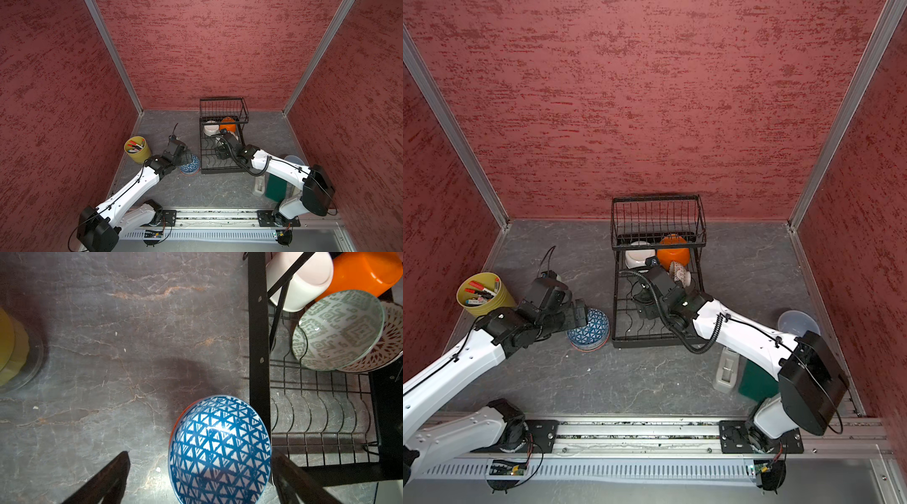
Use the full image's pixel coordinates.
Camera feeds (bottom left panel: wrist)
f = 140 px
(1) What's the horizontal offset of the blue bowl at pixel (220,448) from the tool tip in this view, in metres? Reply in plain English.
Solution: The left/right gap between the gripper fingers and the blue bowl at pixel (220,448) measures 0.030 metres right.
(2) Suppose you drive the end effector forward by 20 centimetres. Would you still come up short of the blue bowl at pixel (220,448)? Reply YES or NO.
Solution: NO
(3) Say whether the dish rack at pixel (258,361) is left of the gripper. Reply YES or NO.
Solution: NO
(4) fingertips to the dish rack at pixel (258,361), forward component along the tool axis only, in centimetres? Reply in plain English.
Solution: Depth-wise, along the approach, the dish rack at pixel (258,361) lies in front of the fingers by 14.3 centimetres.
